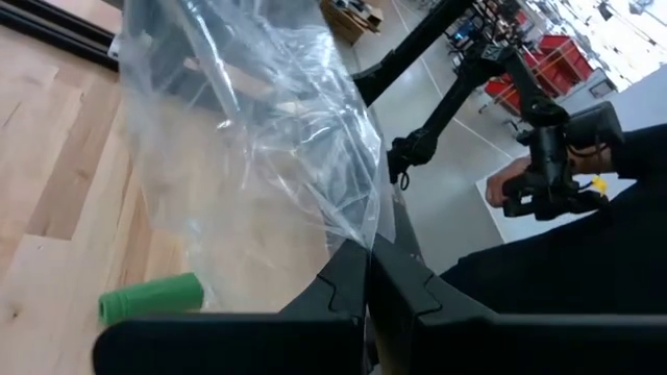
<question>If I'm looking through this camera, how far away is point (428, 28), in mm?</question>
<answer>Around 626 millimetres</answer>
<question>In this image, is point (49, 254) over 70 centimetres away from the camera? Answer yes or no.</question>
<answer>No</answer>
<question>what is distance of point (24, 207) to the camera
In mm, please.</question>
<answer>Around 389 millimetres</answer>
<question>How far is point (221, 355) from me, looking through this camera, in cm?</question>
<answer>Around 3.5 centimetres</answer>
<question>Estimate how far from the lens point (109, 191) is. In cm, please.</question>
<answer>Around 46.1 centimetres</answer>
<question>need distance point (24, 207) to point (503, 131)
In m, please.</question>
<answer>Around 5.797 metres</answer>
